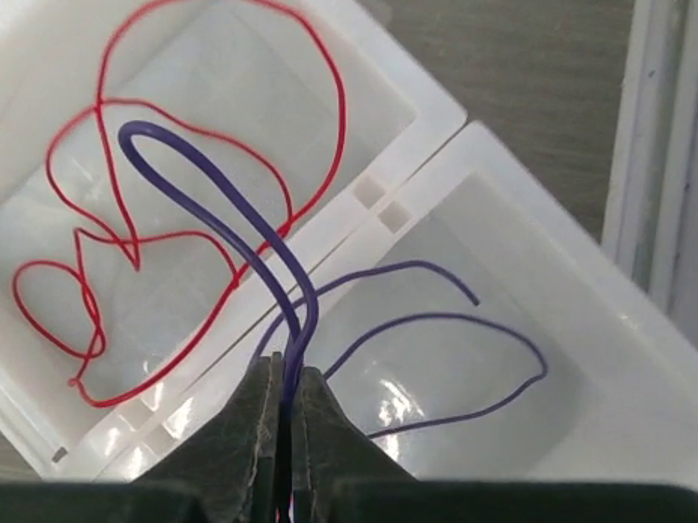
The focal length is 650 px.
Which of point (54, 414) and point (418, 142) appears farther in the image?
point (54, 414)

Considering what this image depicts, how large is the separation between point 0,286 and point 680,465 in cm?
24.7

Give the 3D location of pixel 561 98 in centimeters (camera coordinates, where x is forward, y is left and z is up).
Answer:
(27.1, -8.4, 6.5)

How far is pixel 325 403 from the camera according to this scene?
0.11 m

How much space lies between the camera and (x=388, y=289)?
0.26m

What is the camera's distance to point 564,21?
27.3 centimetres

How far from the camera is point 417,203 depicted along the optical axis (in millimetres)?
183

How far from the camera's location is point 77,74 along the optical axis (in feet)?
0.73

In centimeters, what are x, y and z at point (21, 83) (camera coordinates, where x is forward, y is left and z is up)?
(20.5, 10.6, 5.7)

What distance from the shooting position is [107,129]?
0.26 meters

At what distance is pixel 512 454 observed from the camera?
0.26 metres

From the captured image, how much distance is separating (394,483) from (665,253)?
0.32 meters

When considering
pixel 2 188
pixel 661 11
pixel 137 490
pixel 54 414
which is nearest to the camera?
pixel 137 490

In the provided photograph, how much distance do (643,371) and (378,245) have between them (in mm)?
86

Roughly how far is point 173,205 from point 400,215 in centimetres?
11.2

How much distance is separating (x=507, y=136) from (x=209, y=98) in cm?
12.0

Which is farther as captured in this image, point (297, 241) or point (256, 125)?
point (256, 125)

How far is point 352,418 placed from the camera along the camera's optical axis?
254 mm

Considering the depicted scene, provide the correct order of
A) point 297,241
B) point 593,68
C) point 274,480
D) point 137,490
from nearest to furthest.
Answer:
point 137,490 < point 274,480 < point 297,241 < point 593,68

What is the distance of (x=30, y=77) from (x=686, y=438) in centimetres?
22.8

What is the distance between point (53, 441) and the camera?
0.21 metres

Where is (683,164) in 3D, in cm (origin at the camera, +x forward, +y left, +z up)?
(31.7, -15.5, 4.4)

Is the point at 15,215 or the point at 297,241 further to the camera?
the point at 15,215
